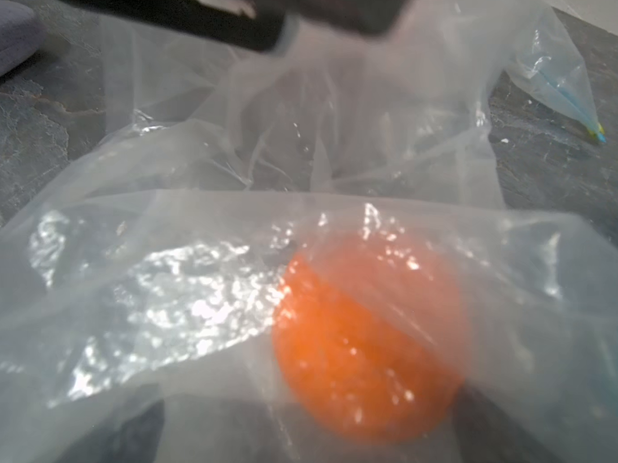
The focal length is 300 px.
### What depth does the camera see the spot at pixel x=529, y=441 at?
Around 3in.

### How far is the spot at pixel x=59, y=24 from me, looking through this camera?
Around 12in.

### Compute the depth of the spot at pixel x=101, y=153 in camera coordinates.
Around 8in.

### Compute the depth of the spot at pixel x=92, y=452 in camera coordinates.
Around 3in.

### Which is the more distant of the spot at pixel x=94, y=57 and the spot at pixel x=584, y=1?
The spot at pixel x=584, y=1.

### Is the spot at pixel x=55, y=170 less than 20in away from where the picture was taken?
Yes.

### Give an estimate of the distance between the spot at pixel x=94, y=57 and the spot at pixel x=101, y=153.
Around 5in.

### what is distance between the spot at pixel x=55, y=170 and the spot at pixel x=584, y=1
Around 24in.

